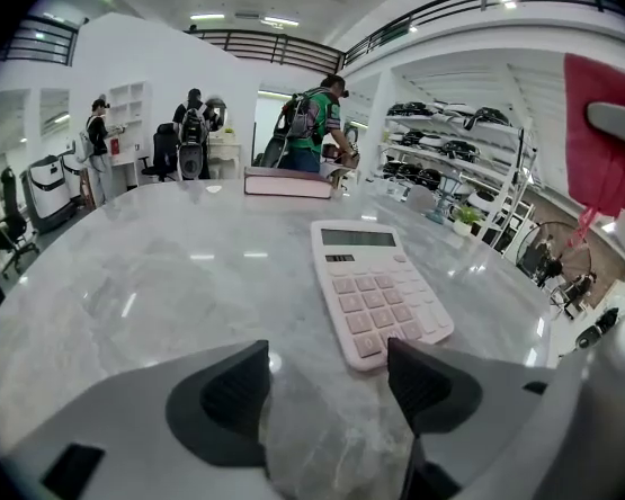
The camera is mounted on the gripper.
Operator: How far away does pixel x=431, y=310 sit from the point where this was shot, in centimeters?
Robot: 12.8 centimeters.
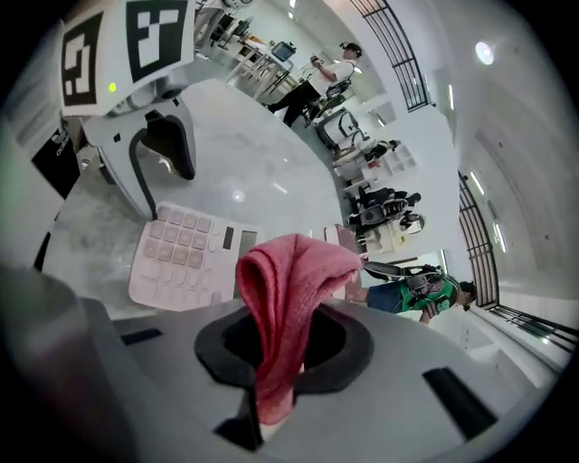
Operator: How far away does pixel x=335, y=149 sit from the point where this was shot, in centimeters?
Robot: 347.6 centimeters.
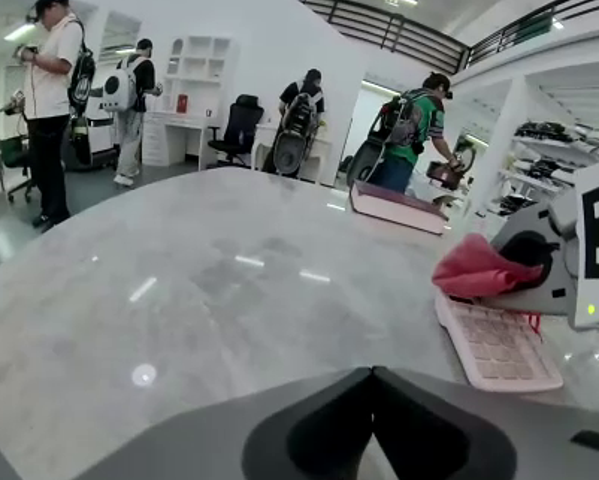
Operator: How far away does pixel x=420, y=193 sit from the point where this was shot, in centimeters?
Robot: 172.1 centimeters.
